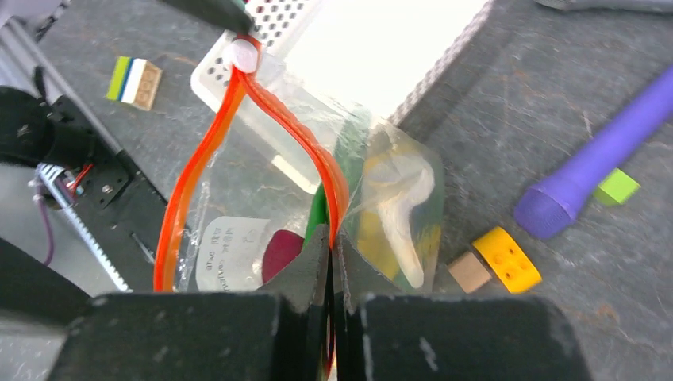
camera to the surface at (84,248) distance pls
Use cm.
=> 48.5 cm
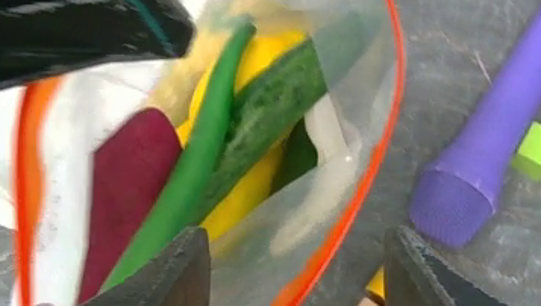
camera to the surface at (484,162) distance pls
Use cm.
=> 38.0 cm
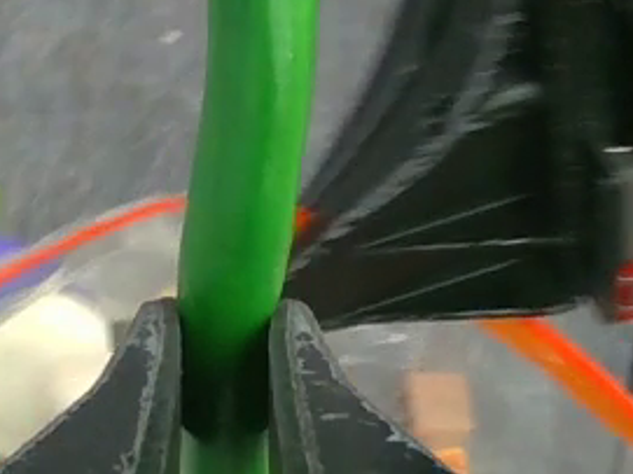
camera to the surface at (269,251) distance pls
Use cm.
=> 13.1 cm
